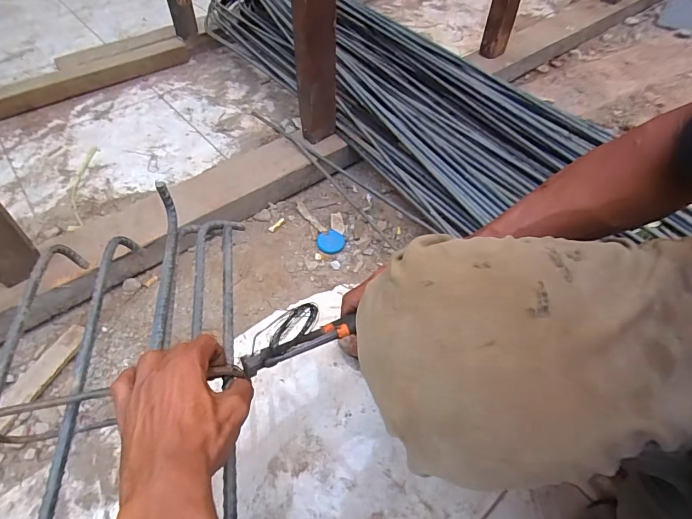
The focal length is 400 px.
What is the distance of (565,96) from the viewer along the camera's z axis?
3.683 ft

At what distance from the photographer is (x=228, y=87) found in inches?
42.78

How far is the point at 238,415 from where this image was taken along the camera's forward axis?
323mm

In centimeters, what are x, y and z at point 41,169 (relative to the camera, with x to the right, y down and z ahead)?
(-68.1, -20.2, 86.4)

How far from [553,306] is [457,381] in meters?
0.052

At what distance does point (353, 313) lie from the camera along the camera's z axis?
1.526 feet

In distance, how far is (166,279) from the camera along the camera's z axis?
43.7cm

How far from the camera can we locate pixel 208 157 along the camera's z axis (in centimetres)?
91.6

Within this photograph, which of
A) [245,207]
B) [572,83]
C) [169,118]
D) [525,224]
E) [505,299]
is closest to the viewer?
[505,299]

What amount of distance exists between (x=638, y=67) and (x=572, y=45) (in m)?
0.200

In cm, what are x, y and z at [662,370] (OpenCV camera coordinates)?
(14.1, 4.9, 18.8)

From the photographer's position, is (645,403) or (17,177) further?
(17,177)

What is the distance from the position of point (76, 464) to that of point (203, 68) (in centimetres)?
103.0

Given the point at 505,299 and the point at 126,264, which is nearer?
the point at 505,299

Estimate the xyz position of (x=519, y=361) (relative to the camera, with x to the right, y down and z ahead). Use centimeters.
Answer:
(6.8, 3.9, 16.2)

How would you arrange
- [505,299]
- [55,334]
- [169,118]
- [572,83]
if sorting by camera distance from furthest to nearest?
[572,83] → [169,118] → [55,334] → [505,299]

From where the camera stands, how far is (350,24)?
3.442ft

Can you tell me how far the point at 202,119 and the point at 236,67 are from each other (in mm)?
260

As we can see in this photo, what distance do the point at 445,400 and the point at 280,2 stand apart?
1185 millimetres

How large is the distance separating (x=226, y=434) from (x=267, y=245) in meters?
0.494

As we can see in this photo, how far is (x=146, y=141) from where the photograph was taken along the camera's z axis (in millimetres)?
932

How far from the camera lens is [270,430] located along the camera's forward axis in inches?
22.14

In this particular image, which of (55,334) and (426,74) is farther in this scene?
(426,74)
